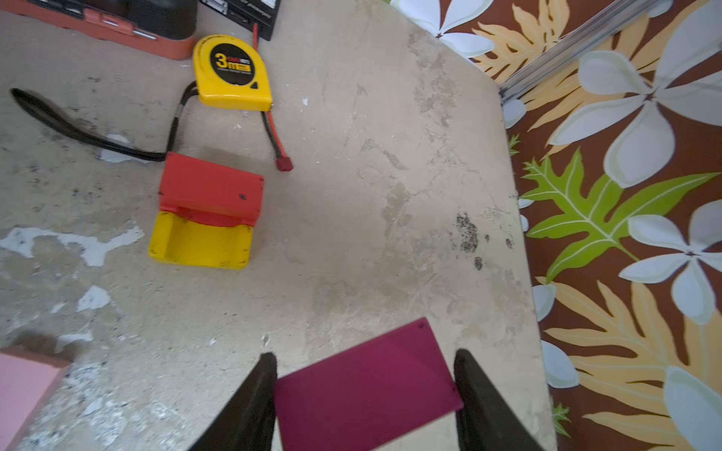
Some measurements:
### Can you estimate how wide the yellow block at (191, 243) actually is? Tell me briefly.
That'd be about 2.8 cm.

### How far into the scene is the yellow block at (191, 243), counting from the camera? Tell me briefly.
That's 18.2 cm.

